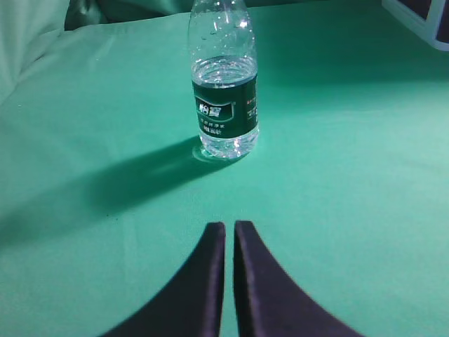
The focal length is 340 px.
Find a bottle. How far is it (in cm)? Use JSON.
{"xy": [222, 40], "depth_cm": 27.6}
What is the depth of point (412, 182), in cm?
30.5
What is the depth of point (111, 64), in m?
0.549
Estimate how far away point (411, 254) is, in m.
0.252
